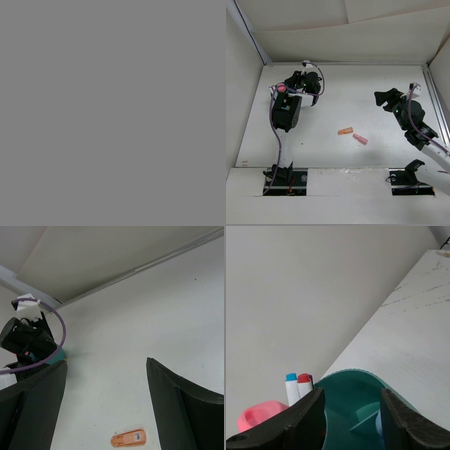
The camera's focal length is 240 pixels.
What forward distance along the gripper's axis separates the fingertips from the red-capped pen at (304, 382)?
Close to 46 millimetres.

What forward distance along the gripper's axis separates the fingertips from the blue-capped pen at (291, 387)?
Close to 48 millimetres.

Is the target, the blue-capped pen at (291, 387), left or right of where the fingers are?
The blue-capped pen at (291, 387)? left.

Hey, is the hand aimed at the red-capped pen at (304, 382) to within about 40 millimetres? (yes/no)
no

